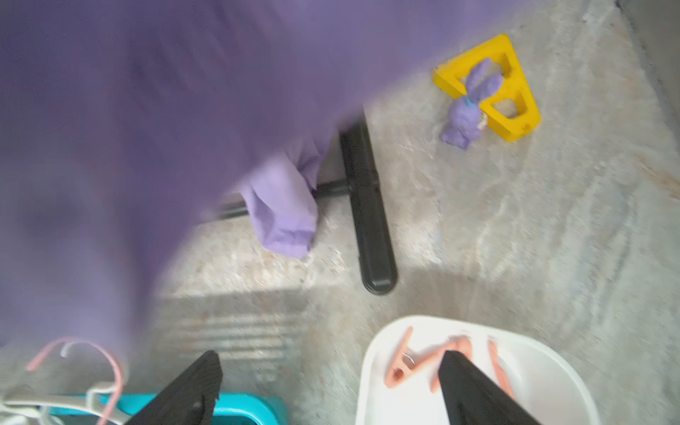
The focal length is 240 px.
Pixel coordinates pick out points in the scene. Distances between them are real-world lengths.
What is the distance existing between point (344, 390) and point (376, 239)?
6.13 inches

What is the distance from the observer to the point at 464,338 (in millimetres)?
241

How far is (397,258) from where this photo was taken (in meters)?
0.28

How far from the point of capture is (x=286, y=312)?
288 mm

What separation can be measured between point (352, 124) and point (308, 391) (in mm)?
290

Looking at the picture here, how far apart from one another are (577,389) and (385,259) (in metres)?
0.17

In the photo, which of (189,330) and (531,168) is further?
(189,330)

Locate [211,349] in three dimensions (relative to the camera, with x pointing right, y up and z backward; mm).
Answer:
(-146, -143, -296)

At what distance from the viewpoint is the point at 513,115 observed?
29.3 cm

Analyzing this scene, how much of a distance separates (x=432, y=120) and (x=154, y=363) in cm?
46.3

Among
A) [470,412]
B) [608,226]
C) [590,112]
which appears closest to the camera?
[470,412]

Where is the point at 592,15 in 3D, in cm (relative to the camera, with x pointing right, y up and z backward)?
(34.2, 25.4, -31.0)

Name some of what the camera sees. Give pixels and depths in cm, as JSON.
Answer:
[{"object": "yellow block", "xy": [514, 110], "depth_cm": 29.5}]

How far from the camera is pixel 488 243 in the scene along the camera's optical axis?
264 mm

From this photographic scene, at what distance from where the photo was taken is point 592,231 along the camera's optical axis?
0.814ft

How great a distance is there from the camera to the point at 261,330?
289 mm

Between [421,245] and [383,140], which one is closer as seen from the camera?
[421,245]

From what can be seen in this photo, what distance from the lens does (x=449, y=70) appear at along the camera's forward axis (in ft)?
1.02
